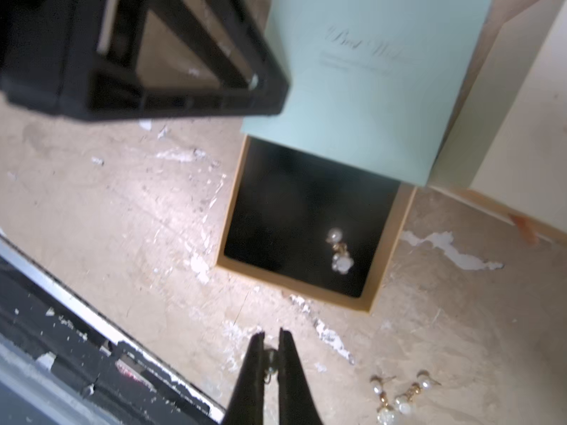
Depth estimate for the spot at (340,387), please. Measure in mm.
176 millimeters

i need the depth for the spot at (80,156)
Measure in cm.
14.8 centimeters

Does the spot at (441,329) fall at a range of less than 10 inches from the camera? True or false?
true

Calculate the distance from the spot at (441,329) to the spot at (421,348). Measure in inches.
0.7 inches

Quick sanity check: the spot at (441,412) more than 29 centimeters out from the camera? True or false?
false

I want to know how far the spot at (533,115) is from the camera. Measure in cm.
11.6 centimeters

